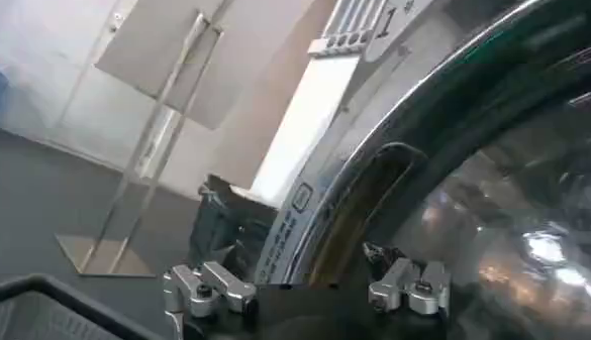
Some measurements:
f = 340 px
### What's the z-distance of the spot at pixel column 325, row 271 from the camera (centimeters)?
28.1 cm

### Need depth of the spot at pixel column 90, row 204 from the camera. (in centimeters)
183.5 cm

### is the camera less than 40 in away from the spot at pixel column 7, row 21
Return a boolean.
false

